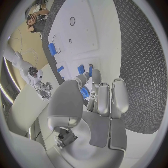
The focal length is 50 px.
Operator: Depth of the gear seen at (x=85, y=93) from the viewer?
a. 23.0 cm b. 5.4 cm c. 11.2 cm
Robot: a.
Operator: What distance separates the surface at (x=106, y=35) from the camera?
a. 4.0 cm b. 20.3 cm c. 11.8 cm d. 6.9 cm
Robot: d.
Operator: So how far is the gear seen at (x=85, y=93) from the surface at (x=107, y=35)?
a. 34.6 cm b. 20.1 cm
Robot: b.
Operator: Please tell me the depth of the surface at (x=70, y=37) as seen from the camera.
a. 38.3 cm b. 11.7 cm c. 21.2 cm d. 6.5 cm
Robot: b.
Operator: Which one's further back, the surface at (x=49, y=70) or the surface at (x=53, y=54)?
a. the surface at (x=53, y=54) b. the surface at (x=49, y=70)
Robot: b.
